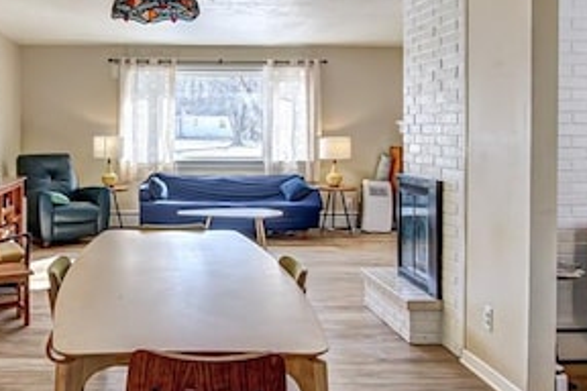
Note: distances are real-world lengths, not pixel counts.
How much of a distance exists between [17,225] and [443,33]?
4401mm

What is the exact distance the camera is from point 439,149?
16.4ft

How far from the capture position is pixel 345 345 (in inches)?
192

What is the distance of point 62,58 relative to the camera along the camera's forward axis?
985cm

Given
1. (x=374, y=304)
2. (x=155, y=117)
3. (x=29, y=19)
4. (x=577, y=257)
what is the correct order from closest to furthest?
(x=577, y=257) < (x=374, y=304) < (x=29, y=19) < (x=155, y=117)

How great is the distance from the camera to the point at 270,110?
10275 mm

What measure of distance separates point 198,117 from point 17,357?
6.33m

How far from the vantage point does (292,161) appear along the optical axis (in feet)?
34.0

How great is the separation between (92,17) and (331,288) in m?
3.24

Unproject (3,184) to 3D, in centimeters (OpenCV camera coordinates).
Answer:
(-272, -11, 731)

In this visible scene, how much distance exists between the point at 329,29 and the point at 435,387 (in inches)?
202

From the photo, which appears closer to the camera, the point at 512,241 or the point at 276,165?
the point at 512,241

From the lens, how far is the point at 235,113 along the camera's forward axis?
10.5 m

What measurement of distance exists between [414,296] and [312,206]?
4.51 metres

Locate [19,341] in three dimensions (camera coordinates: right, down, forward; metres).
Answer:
(-1.67, 0.89, 4.73)

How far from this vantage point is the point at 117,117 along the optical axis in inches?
395

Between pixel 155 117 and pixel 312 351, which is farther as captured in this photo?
pixel 155 117

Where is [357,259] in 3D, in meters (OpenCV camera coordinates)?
(0.62, 0.64, 8.17)

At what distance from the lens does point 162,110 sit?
33.0ft

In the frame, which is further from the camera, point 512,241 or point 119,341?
point 512,241

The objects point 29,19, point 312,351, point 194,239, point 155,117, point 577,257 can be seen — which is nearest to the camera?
point 312,351

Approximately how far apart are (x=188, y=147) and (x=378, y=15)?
363 centimetres

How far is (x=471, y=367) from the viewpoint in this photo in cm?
441
